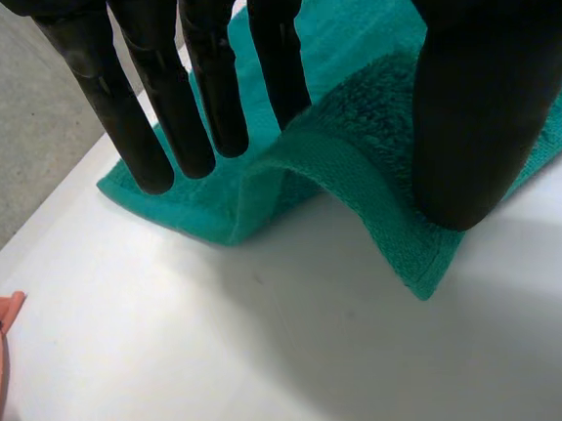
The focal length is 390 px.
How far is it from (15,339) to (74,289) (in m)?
0.062

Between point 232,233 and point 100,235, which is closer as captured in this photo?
point 232,233

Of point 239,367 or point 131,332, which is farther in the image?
point 131,332

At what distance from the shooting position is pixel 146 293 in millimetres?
209

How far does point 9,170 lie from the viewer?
0.523 m

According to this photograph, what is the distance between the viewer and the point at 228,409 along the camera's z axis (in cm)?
13.4

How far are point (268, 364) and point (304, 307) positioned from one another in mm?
25

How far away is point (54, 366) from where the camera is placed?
0.218 m

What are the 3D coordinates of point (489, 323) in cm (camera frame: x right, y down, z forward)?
(6.2, 3.4, 11.5)

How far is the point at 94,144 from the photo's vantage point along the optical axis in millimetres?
589

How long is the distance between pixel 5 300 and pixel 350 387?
1.073ft

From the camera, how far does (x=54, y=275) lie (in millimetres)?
309

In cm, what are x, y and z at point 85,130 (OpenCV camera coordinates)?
(-30.1, -12.4, 58.0)

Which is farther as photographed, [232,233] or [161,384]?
[232,233]

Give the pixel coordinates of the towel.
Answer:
(377, 159)

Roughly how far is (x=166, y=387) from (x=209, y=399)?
0.087 ft

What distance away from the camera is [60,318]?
25.1 centimetres

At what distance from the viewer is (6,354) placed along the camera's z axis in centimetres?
26.5
